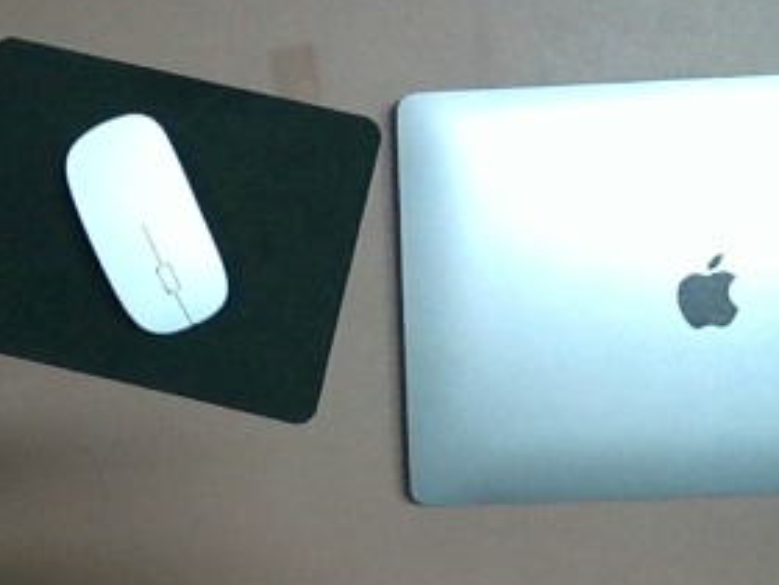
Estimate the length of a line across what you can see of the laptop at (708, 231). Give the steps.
Actual size ≈ 20.8 cm
Endpoints: (703, 81), (718, 493)
Size in pixels = √((718 − 703)² + (493 − 81)²) = 412 px
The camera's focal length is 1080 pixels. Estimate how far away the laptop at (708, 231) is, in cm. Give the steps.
Depth = focal length × actual size ÷ size in pixels = 1080 × 20.8 ÷ 412 = 54.5 cm
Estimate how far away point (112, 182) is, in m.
0.54
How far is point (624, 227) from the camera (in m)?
0.54
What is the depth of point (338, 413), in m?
0.57
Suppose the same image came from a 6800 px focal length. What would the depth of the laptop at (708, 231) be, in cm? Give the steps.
Depth = focal length × actual size ÷ size in pixels = 6800 × 20.8 ÷ 412 = 343.3 cm
